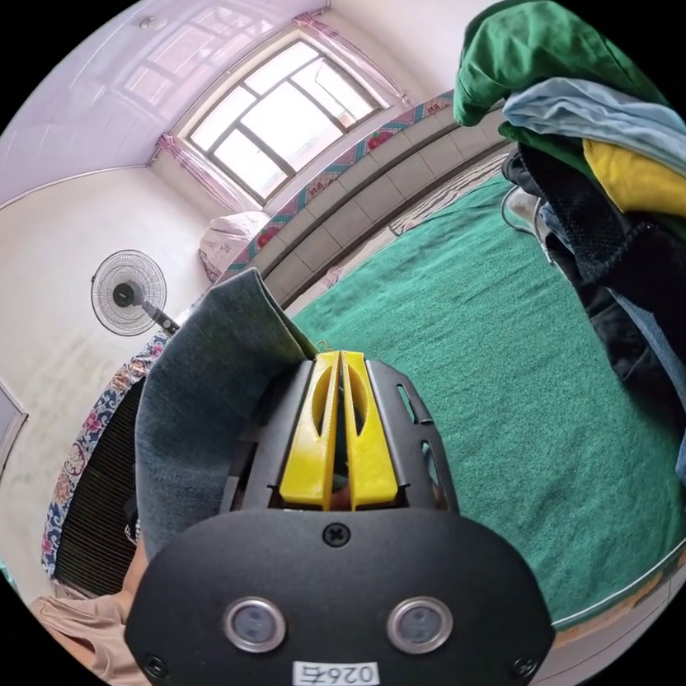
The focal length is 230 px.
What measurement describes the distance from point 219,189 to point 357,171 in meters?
3.22

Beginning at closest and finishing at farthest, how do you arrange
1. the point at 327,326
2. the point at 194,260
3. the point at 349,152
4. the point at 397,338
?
the point at 397,338, the point at 327,326, the point at 349,152, the point at 194,260

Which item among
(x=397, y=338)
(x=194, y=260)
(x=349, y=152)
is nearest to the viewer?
(x=397, y=338)

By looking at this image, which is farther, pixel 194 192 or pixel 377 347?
pixel 194 192

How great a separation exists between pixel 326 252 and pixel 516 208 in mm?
1501

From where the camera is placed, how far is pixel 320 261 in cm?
177.1

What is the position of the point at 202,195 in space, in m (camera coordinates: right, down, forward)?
(-2.485, -2.663, 3.303)

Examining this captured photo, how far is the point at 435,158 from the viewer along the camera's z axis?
136.7cm

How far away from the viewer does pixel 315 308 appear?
0.81m

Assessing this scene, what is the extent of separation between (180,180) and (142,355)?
11.834 ft

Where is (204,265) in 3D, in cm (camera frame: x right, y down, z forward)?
(-200.3, -114.4, 297.5)

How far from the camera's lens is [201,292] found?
2.69 m

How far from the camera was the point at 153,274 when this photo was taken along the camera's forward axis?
134.2 cm

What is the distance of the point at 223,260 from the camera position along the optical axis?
2822 millimetres

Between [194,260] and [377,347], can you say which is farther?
[194,260]

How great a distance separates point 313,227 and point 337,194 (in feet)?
0.96

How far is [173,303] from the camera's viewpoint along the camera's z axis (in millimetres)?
2339

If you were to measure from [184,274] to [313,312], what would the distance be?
9.294ft

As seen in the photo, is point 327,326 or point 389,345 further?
point 327,326

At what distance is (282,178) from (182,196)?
1.88 metres

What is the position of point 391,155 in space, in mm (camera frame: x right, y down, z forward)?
(336, -1344, 1360)

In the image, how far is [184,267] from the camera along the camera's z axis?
269.6 cm

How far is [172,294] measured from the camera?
7.806 feet
